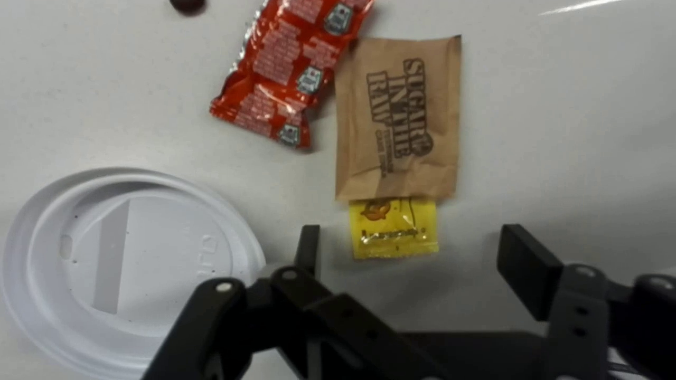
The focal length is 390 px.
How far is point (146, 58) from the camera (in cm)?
13.9
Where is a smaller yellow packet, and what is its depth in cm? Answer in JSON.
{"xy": [393, 222], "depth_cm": 16.0}
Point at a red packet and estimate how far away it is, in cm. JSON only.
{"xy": [301, 32], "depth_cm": 13.3}
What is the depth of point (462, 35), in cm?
15.0
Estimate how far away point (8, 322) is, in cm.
16.4
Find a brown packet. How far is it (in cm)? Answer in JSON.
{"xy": [397, 77], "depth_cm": 14.3}
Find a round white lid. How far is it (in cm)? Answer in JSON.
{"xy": [123, 235], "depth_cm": 15.4}
